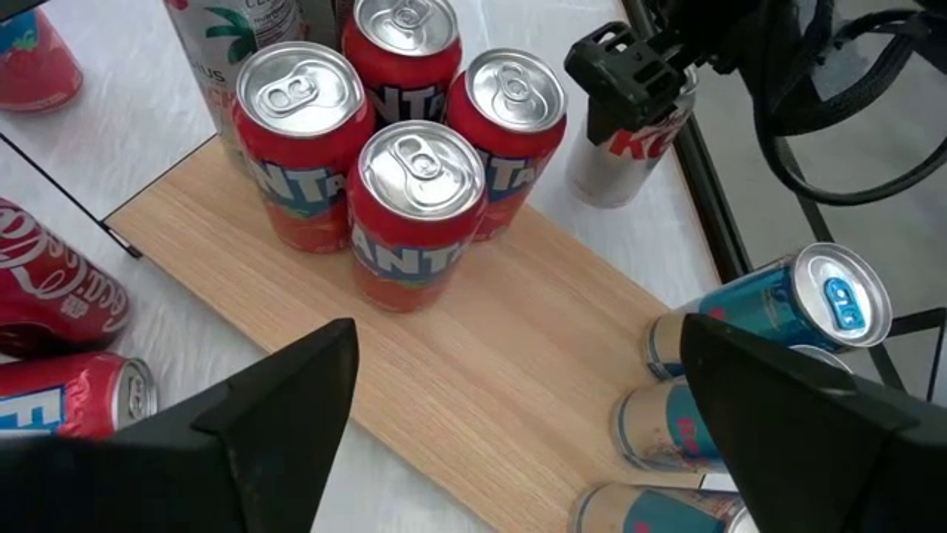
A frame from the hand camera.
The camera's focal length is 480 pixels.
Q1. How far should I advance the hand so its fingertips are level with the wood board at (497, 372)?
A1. 17.5 centimetres

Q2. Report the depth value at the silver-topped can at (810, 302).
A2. 22.2 centimetres

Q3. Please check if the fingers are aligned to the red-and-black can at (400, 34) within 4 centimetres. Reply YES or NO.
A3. NO

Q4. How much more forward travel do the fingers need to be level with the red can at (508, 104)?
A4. 16.0 centimetres

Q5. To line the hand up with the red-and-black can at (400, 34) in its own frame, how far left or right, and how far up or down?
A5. left by 4.7 centimetres, then up by 8.0 centimetres

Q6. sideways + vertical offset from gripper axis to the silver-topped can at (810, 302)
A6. right by 14.7 centimetres, then down by 3.9 centimetres

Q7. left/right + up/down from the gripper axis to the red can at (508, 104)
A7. right by 0.8 centimetres, then up by 4.7 centimetres

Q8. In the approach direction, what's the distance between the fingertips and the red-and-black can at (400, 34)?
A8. 17.5 centimetres

